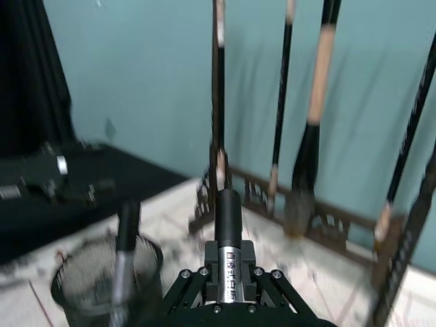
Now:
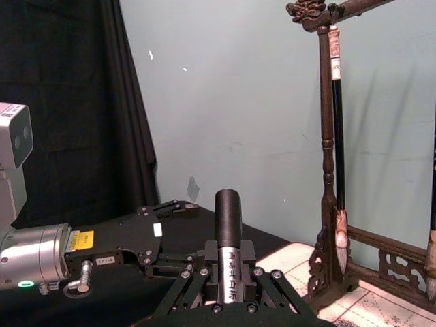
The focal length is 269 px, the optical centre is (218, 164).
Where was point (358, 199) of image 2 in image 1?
[245, 143]
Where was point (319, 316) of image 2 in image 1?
[202, 231]
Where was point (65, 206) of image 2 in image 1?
out of view
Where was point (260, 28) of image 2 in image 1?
out of view
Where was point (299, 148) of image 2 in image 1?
[202, 96]
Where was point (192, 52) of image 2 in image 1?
out of view
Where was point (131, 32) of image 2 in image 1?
out of view
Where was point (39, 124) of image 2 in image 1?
out of view
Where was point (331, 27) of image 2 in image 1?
out of view
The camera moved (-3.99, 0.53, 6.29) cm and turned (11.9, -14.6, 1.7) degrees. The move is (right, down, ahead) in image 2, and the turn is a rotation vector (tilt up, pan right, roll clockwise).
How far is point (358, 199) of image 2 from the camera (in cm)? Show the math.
In image 1: (245, 143)
Lens distortion: small
With the camera's turn undone = (245, 143) rotated by (-11.9, 14.6, -1.7) degrees = (318, 198)
Parallax in x = 318 - 358 = -40 px
Pixels from centre = 318 - 218 = 100 px
Depth = (focal length · move right - pixels from centre · move ahead) / parallax = (269 · (-3.99) - 100 · 6.29) / (-40) = (-1073.31 - 629) / (-40) = -1702.31 / (-40) = 42.6 cm
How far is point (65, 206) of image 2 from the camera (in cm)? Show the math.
In image 1: out of view, so can't triangulate
Estimated depth ≈ 78.5 cm
